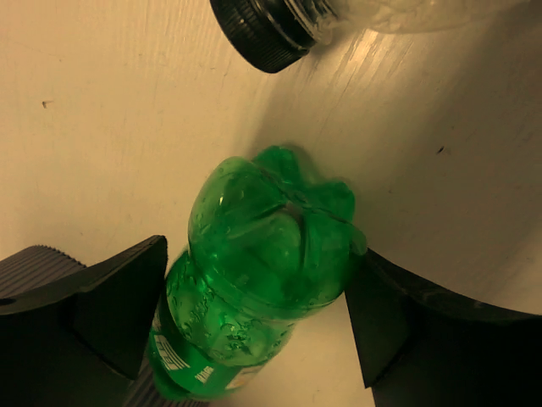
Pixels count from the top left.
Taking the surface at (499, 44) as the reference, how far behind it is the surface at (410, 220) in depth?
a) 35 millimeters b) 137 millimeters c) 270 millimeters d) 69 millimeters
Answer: a) 35 millimeters
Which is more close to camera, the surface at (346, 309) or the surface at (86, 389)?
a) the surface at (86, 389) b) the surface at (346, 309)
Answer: a) the surface at (86, 389)
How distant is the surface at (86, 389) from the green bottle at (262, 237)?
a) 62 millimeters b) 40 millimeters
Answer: a) 62 millimeters
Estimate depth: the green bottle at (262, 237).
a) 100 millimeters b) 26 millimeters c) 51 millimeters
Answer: a) 100 millimeters
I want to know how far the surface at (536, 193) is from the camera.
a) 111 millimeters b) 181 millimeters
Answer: a) 111 millimeters
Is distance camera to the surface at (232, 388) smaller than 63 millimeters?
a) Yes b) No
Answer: b) No
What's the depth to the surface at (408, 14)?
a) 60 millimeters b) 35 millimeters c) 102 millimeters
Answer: c) 102 millimeters
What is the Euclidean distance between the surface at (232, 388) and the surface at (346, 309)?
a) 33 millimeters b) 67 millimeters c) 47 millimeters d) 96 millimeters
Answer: b) 67 millimeters
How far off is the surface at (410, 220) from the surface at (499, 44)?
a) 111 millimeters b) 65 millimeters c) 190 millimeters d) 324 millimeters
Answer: b) 65 millimeters
